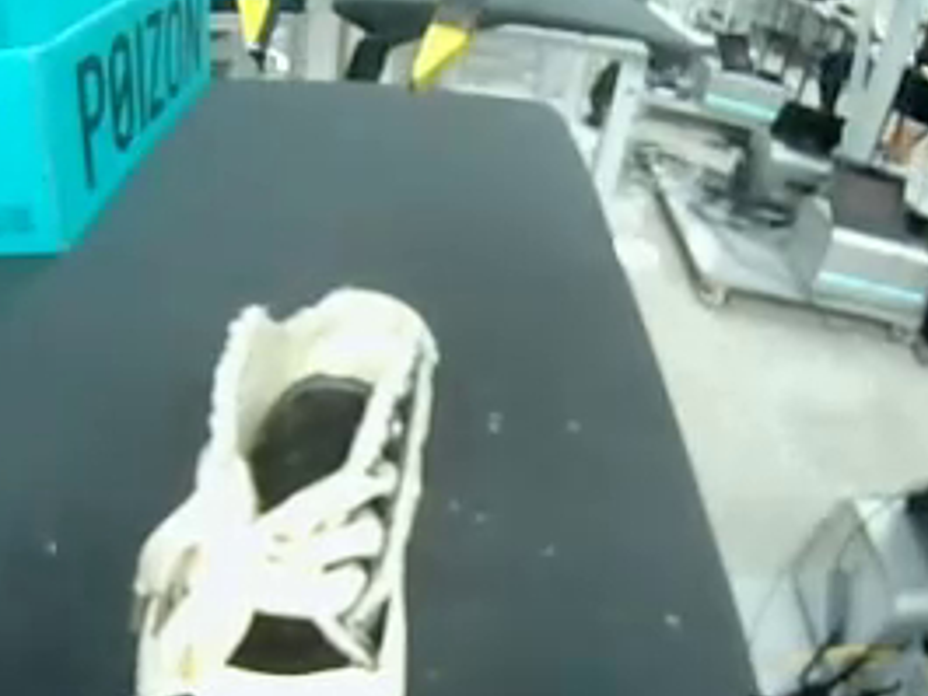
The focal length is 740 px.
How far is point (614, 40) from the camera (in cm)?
133.6
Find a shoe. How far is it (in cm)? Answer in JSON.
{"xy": [274, 617], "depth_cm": 23.0}
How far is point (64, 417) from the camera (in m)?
0.35
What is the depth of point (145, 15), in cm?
50.8
